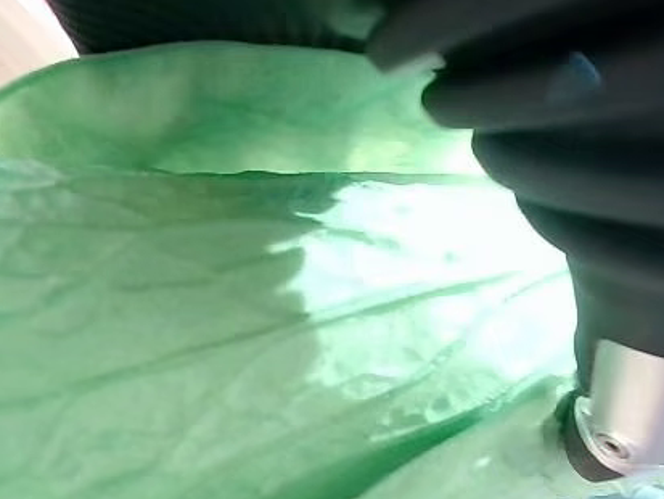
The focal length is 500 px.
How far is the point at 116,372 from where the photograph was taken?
0.101 meters

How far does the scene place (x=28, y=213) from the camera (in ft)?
0.348

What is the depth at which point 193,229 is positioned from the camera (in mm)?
116

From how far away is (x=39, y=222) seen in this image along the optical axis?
4.18 inches

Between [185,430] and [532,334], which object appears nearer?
[185,430]

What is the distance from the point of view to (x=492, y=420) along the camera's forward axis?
11.7cm

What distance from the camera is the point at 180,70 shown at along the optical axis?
115 mm

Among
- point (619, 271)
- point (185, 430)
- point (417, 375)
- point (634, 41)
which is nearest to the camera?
point (634, 41)

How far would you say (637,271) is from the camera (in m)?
0.073

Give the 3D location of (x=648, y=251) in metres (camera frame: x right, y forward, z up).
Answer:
(0.042, 0.071, -0.001)

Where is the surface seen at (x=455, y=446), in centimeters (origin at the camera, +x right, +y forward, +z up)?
(2.8, 11.1, -4.5)

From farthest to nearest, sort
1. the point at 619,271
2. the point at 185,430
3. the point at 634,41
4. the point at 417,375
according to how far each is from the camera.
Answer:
the point at 417,375
the point at 185,430
the point at 619,271
the point at 634,41

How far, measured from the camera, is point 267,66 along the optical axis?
11.5 cm

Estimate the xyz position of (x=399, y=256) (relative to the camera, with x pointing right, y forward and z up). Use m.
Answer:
(0.017, 0.133, -0.002)

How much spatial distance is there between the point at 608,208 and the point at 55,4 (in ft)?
0.394

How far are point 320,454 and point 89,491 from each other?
0.050 m

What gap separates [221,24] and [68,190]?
0.159ft

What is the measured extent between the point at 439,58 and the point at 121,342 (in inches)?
3.18

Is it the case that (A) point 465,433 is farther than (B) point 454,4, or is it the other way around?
(A) point 465,433

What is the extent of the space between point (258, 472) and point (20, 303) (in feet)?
0.204

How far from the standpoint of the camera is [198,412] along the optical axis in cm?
10.3

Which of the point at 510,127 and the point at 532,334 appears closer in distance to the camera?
the point at 510,127
